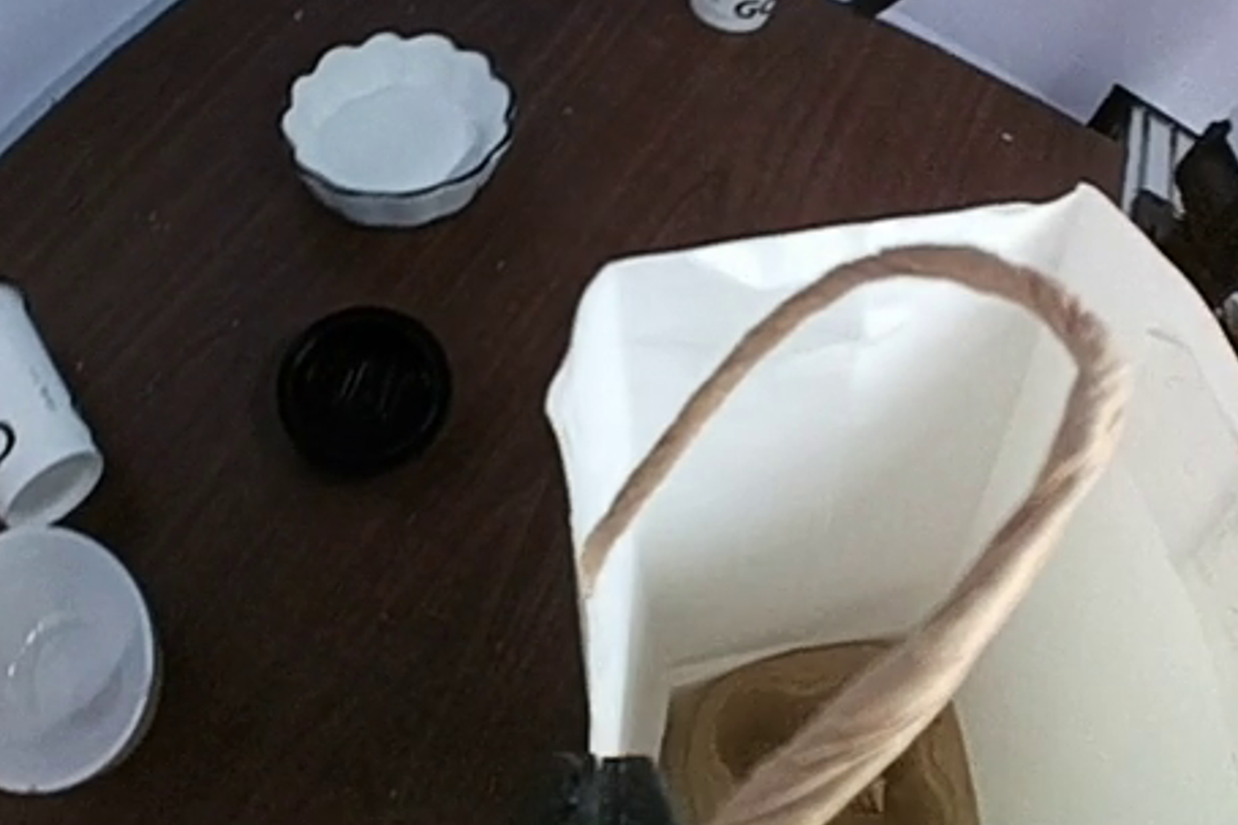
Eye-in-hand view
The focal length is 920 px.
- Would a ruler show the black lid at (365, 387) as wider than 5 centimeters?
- yep
